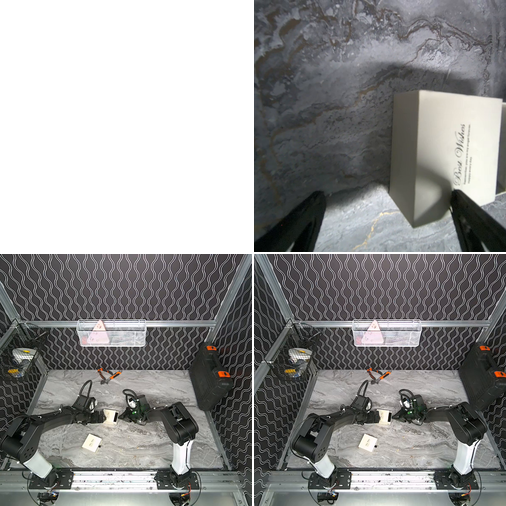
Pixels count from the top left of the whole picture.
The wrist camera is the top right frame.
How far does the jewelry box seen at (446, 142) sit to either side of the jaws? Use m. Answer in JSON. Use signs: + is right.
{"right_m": 0.035}
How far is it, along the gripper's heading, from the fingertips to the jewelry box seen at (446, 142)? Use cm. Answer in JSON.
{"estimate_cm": 0.7}
